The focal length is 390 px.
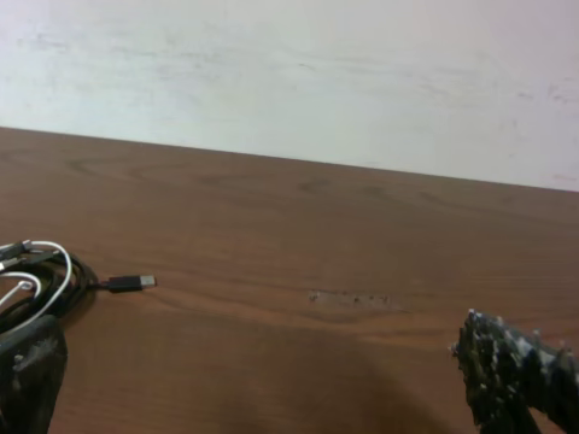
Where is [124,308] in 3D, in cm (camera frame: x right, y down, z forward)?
(-14.0, 7.7, 32.0)

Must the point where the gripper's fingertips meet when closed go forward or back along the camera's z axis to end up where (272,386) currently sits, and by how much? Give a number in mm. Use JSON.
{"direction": "forward", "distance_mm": 182}

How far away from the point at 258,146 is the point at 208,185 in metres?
0.134

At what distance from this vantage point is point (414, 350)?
0.320 meters

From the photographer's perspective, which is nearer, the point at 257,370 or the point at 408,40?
the point at 257,370

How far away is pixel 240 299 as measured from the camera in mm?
344

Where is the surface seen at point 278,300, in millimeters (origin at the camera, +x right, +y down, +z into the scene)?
(-11, 74, 348)

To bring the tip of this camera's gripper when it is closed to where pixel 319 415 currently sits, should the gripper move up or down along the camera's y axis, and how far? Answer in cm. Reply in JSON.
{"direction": "down", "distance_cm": 9.8}

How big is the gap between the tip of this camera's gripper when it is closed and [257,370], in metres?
0.207

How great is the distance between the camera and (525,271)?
0.426 metres

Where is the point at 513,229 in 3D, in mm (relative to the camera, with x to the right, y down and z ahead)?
(269, 15, 497)

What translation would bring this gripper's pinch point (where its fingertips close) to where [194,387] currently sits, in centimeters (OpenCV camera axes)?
(-5.7, 8.4, 17.3)

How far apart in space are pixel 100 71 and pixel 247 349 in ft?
1.617

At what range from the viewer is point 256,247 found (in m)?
0.411

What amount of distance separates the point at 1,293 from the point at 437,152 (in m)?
0.574

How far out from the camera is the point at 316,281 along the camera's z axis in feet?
1.234

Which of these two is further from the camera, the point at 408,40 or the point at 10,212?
the point at 408,40

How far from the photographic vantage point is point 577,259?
1.489 feet

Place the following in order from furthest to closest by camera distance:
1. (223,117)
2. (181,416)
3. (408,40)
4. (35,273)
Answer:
(223,117) → (408,40) → (35,273) → (181,416)

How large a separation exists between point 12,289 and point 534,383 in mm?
380

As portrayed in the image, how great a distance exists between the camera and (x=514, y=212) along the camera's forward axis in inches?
21.03

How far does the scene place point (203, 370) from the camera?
0.916 ft

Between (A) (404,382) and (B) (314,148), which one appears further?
(B) (314,148)

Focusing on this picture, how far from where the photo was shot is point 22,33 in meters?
0.547

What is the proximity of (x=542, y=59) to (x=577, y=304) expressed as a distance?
1.073 feet

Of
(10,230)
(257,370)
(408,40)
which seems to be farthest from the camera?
(408,40)

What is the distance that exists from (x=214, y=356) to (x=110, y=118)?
473 millimetres
